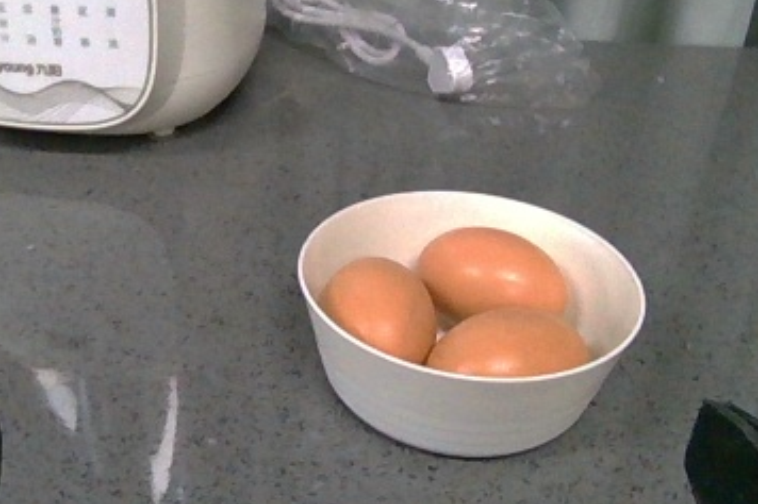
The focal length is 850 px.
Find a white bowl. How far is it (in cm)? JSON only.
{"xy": [450, 413], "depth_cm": 26.3}
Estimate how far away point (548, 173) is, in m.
0.473
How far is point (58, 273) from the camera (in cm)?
38.4
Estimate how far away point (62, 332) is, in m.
0.346
